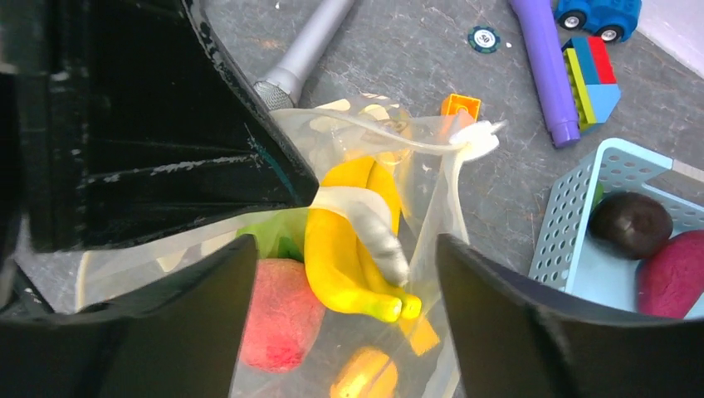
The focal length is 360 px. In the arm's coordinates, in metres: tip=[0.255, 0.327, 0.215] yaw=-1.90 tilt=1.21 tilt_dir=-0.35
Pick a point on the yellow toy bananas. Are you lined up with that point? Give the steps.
Yellow toy bananas: pixel (328, 265)
Going straight down, the gripper lands at: (339, 263)
Offset right in the image ≈ -0.006 m
Offset up in the image ≈ -0.001 m
Image right, in the arm's axes = (cos(yaw), sin(yaw)) = (cos(-1.90), sin(-1.90)) = (-0.323, -0.946)
Image up, in the arm's axes = (-sin(yaw), cos(yaw)) = (0.946, -0.323)
Move = offset right × image right + offset up × image up = -0.006 × (-0.323, -0.946) + (-0.001) × (0.946, -0.323) = (0.001, 0.006) m
New position = tip + move = (0.255, 0.327) + (0.001, 0.006) = (0.256, 0.333) m
Length of the move = √(0.001² + 0.006²) = 0.006 m
Lined up (within 0.02 m)? 0.006 < 0.02, so yes
